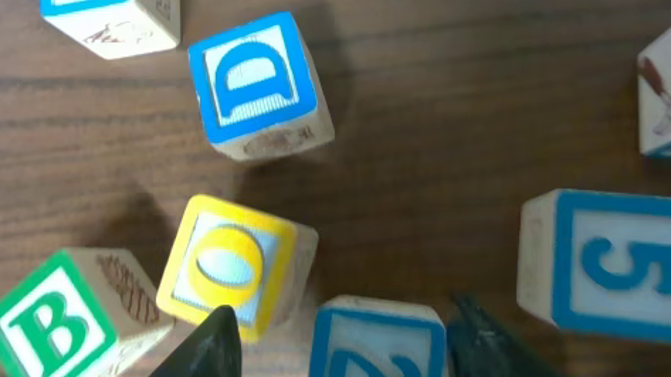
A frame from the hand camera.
Query: How far across, left or right, is the cube located at (610, 254) from the jaws? I need it in centimetres.
Result: Right: 5.9 cm.
Query: In the direction the gripper is pointing, how far off is the cube located at (610, 254)? I need it in centimetres.
Result: Around 0.9 cm.
Query: Is moving up or moving down in the wrist cam view what aims the gripper at the cube located at (610, 254)?
Result: Up.
